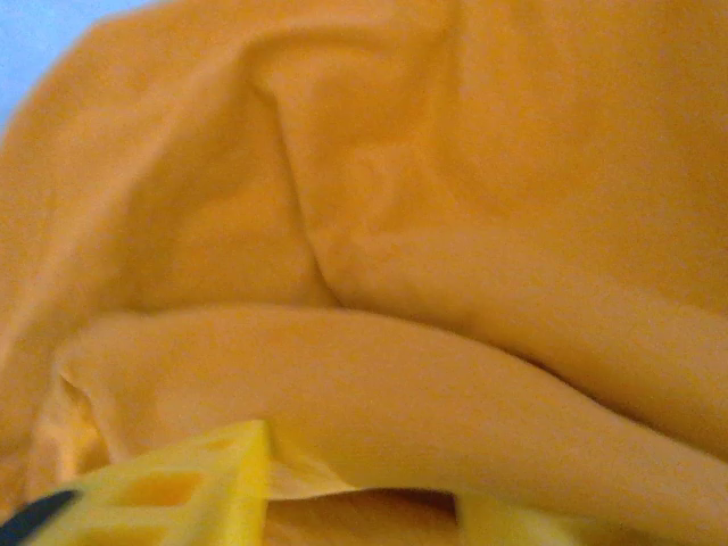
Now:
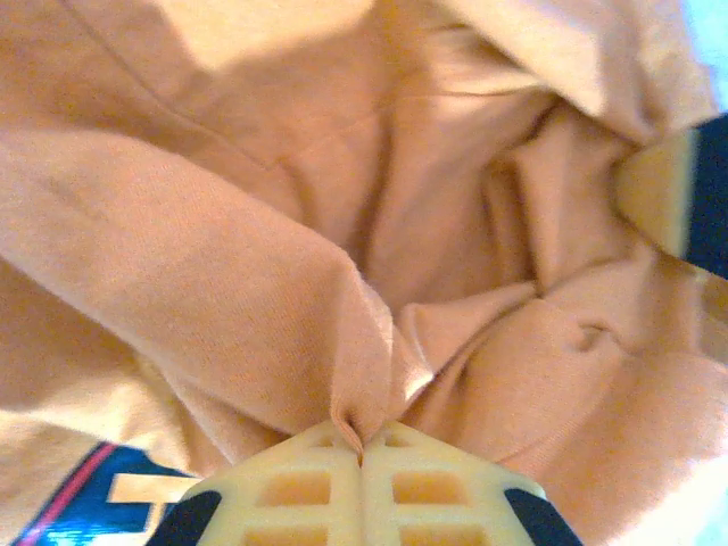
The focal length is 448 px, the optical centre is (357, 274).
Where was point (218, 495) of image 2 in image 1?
on the gripper
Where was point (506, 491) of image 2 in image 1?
on the gripper
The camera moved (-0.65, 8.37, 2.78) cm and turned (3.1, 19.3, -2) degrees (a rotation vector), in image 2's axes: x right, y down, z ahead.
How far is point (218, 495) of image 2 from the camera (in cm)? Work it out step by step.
In image 1: it moves with the camera, so can't triangulate
Depth ≈ 6.3 cm
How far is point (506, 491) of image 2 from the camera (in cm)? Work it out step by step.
In image 1: it moves with the camera, so can't triangulate
Depth ≈ 6.3 cm
